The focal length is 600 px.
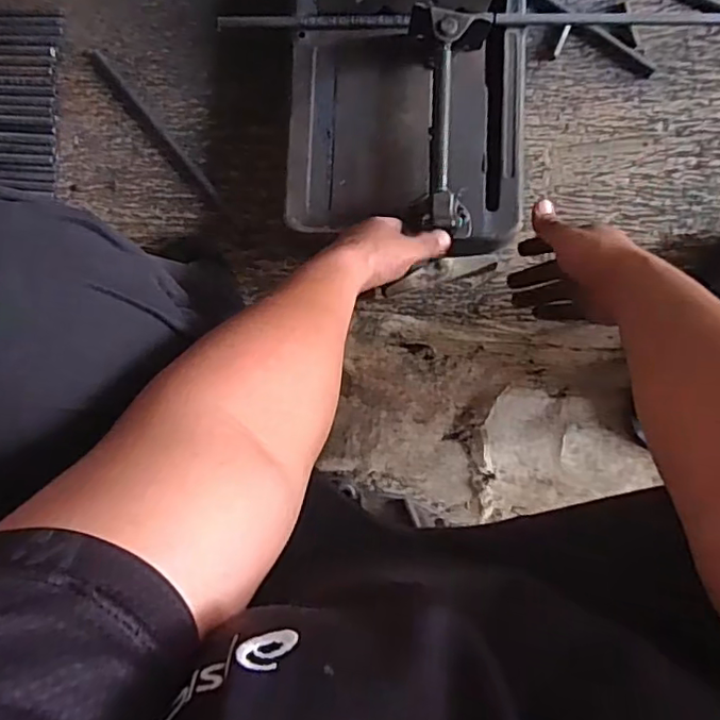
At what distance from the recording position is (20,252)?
288mm

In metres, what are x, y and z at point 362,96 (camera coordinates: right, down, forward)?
(0.003, -0.290, 0.640)

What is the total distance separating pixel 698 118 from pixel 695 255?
157 millimetres

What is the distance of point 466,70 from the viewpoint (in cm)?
63.1

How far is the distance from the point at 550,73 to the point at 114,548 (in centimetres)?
71.1

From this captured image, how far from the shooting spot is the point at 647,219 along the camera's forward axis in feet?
2.342

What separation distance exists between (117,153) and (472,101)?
423mm

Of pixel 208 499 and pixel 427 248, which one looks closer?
pixel 208 499

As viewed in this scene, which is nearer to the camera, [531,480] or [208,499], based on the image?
[208,499]

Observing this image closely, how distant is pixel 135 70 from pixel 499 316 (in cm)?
52.9

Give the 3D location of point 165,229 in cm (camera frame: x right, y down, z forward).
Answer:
(-23.7, -16.0, 70.0)

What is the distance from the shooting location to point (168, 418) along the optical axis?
0.268 m

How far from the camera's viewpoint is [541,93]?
2.313 ft

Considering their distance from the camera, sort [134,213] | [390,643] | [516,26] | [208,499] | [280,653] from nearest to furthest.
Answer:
[280,653], [390,643], [208,499], [516,26], [134,213]

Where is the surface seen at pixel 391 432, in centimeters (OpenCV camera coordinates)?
(3.3, 7.8, 70.4)

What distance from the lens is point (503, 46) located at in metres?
0.633

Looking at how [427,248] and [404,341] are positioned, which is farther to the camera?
[404,341]

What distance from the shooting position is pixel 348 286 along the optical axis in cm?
46.4

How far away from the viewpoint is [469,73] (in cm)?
63.2

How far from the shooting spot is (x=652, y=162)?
717mm

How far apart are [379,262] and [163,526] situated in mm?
331

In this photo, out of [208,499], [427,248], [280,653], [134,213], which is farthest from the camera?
[134,213]

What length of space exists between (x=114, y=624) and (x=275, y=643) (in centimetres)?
4.8
